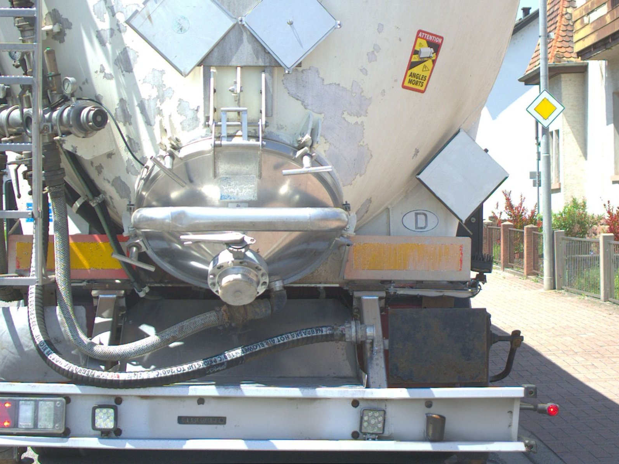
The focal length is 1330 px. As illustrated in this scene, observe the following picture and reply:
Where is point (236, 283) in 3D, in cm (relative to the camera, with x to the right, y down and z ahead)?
(-28, 20, 508)

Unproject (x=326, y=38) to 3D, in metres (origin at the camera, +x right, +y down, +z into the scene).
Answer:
(0.06, -0.74, 5.12)

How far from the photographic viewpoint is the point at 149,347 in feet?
19.1

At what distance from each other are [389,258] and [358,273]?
6.2 inches

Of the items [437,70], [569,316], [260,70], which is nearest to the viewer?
[260,70]

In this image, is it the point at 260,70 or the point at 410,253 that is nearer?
the point at 260,70

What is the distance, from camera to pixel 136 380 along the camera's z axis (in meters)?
5.61

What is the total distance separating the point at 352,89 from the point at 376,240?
2.96 feet

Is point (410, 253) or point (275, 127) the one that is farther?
point (410, 253)

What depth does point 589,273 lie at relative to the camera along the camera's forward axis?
18678 millimetres

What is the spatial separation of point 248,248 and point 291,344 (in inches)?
28.4

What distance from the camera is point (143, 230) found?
5.53m

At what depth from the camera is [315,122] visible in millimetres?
5219

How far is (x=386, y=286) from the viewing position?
5.83 meters

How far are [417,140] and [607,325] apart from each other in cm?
936

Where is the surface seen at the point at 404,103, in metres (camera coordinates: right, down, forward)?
(0.39, -0.52, 5.40)

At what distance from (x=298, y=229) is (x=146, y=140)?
0.79 metres

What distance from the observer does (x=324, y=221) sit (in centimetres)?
529

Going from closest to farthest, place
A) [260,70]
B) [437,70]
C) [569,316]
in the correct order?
1. [260,70]
2. [437,70]
3. [569,316]

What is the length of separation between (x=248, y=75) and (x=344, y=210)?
0.68 meters

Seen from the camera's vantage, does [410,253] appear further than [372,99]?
Yes

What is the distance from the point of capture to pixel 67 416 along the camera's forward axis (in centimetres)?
506

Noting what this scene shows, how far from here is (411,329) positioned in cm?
544
